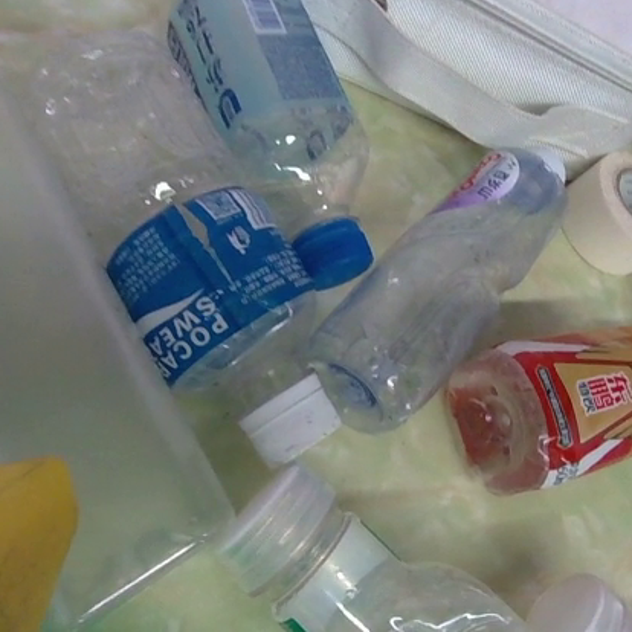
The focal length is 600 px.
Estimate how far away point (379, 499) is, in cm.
24.3
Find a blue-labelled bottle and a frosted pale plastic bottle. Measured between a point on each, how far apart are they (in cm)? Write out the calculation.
Blue-labelled bottle: at (208, 280), depth: about 18.9 cm
Frosted pale plastic bottle: at (243, 40), depth: about 24.4 cm
Offset in the image plane: about 9.7 cm
Depth offset = 24.4 - 18.9 = 5.5 cm
Total distance = sqrt(offset in the image plane^2 + depth offset^2) = sqrt(9.7^2 + 5.5^2) = 11.2 cm
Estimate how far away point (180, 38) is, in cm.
26.5
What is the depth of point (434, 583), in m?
0.193
